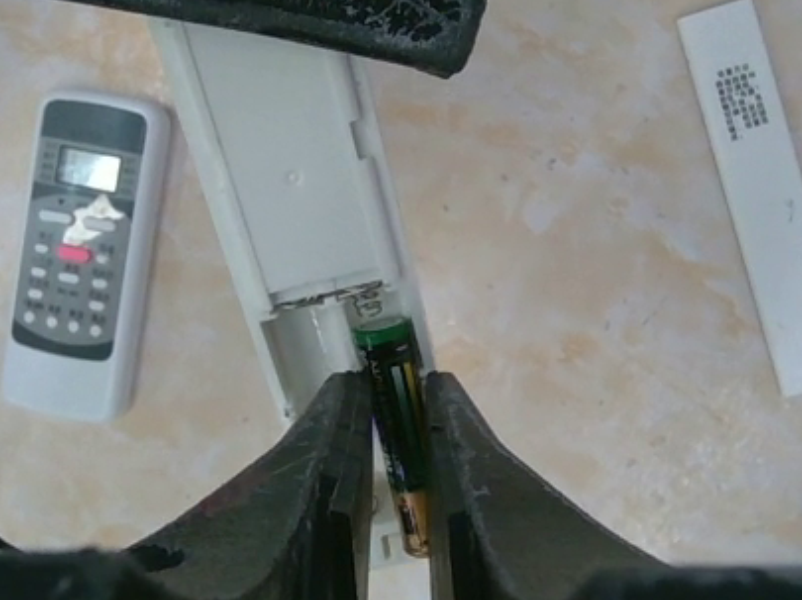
Question: dist the white strip at <745, 119> to the white remote at <103, 135>? No need to be exact. Reply in plain English.
Answer: The segment joining the white strip at <745, 119> and the white remote at <103, 135> has a length of 251 millimeters.

Question: Could you tell me the width of the white remote? No need to be exact. Reply in plain English.
Answer: In reality, the white remote is 52 millimeters wide.

Question: Give me the longest visible dimension of the white remote. No need to be exact. Reply in plain English.
Answer: The actual length of the white remote is close to 132 millimeters.

